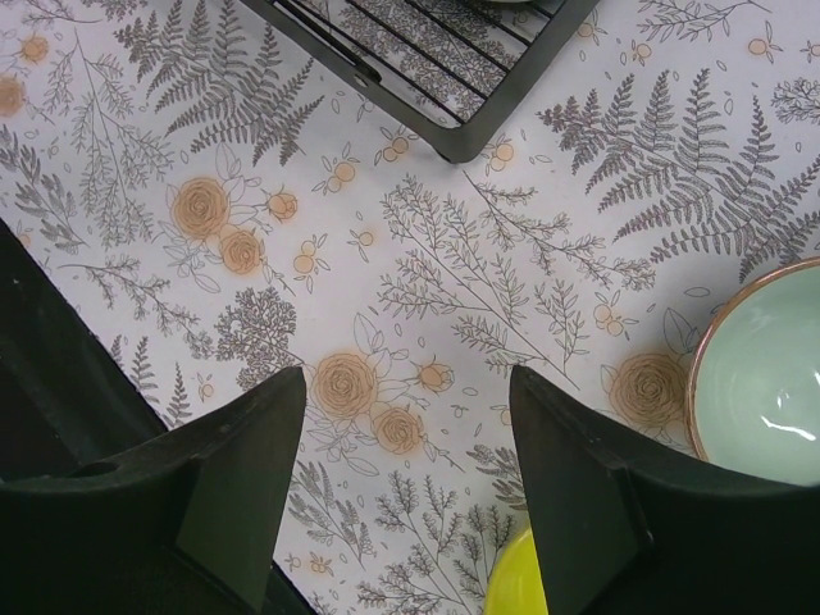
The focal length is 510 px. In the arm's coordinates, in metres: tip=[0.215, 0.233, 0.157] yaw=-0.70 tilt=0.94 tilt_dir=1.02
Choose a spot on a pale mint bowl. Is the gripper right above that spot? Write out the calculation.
Pale mint bowl: at (762, 372)
Where the gripper would land: (456, 359)
Offset right in the image ≈ 0.148 m
Offset up in the image ≈ -0.003 m
Image right, in the arm's axes = (cos(yaw), sin(yaw)) = (cos(-0.70), sin(-0.70)) = (0.765, -0.644)
Image up, in the arm's axes = (-sin(yaw), cos(yaw)) = (0.644, 0.765)
Move = offset right × image right + offset up × image up = 0.148 × (0.765, -0.644) + (-0.003) × (0.644, 0.765) = (0.111, -0.098) m
New position = tip + move = (0.215, 0.233) + (0.111, -0.098) = (0.326, 0.135) m
Length of the move = √(0.111² + (-0.098)²) = 0.148 m
Lined up (within 0.02 m)? 0.148 ≥ 0.02, so no
